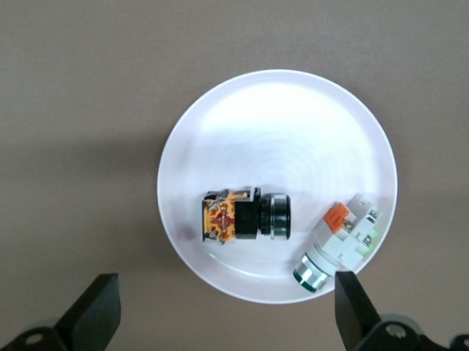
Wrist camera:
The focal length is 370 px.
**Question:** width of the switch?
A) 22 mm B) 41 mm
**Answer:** B

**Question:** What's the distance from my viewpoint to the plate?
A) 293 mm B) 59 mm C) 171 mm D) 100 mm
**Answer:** A

